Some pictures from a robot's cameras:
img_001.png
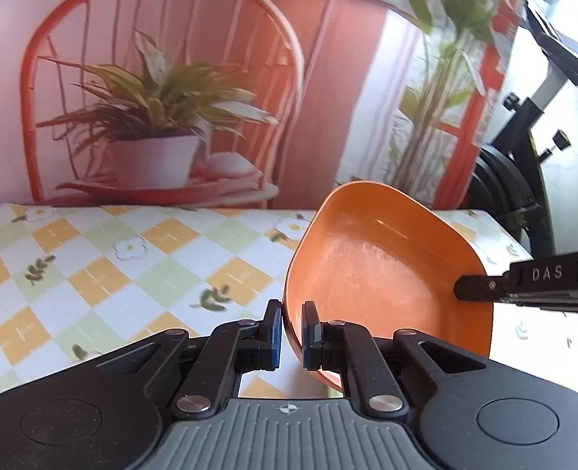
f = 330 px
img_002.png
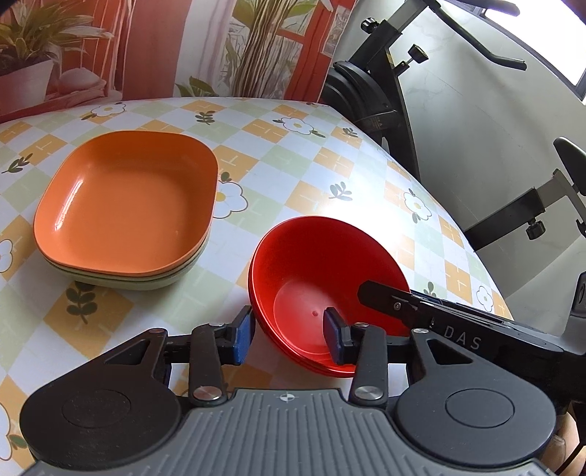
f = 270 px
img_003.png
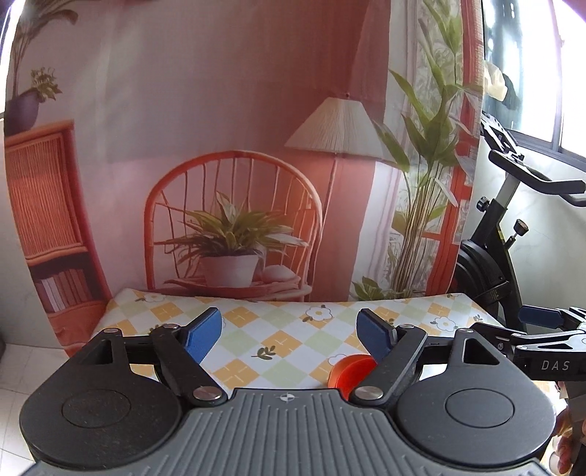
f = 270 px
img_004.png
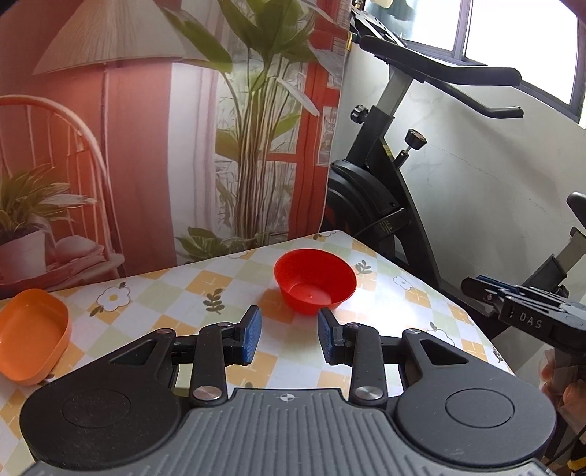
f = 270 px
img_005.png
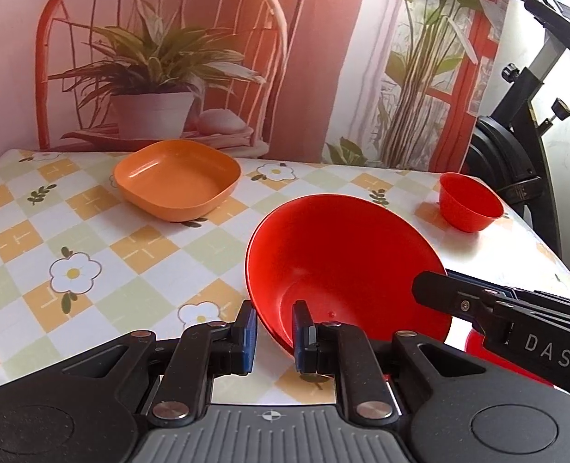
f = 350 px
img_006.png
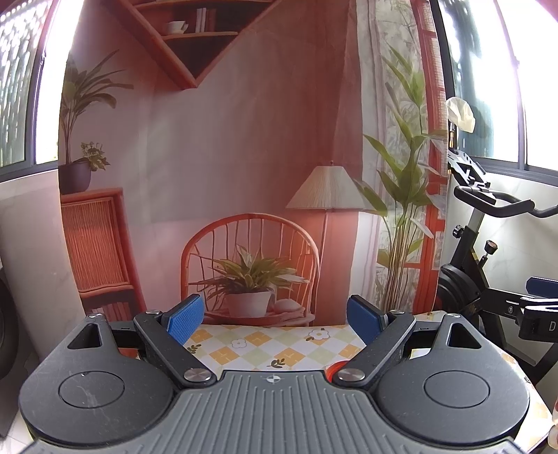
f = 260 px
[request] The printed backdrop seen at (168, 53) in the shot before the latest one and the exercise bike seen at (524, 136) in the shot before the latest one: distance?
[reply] 84.3 centimetres
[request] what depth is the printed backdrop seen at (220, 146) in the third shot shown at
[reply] 50.3 centimetres
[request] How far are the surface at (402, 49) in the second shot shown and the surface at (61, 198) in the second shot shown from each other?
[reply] 106.3 centimetres
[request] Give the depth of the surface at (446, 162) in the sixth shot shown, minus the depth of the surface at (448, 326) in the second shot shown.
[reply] 65.3 centimetres
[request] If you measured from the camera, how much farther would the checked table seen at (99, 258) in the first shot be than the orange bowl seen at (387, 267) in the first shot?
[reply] 12.4 centimetres
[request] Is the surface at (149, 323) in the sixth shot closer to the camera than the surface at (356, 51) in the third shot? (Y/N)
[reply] Y
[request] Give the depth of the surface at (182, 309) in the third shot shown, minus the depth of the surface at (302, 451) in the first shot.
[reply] 51.4 centimetres
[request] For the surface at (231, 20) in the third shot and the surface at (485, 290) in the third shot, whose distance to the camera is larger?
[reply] the surface at (485, 290) in the third shot
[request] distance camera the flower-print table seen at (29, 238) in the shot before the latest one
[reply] 32.4 centimetres
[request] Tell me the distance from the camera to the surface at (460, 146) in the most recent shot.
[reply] 124.7 centimetres
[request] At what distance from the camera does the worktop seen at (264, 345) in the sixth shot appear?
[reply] 65.0 centimetres
